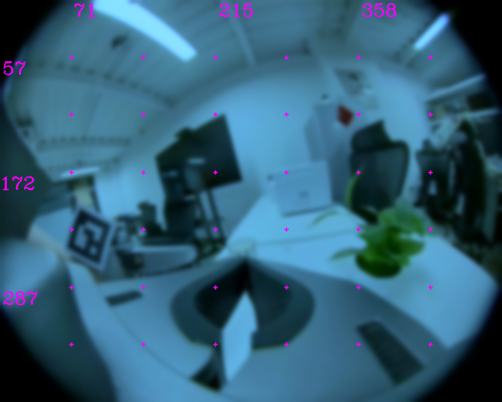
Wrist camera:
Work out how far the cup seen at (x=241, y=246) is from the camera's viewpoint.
Around 0.355 m.
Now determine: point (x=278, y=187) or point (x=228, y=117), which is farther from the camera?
Point (x=228, y=117) is further away.
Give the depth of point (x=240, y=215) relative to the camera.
Roughly 1.793 m.
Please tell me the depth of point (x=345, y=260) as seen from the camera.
Maybe 0.256 m.
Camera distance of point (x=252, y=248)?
The depth is 0.305 m.
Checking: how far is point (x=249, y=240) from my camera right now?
Around 0.355 m.
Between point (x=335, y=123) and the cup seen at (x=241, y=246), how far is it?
About 1.163 m.
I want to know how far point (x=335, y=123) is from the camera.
About 0.751 m from the camera.
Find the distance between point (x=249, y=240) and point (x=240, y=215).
The distance is about 1.446 m.
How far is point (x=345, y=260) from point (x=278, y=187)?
Just about 0.449 m.
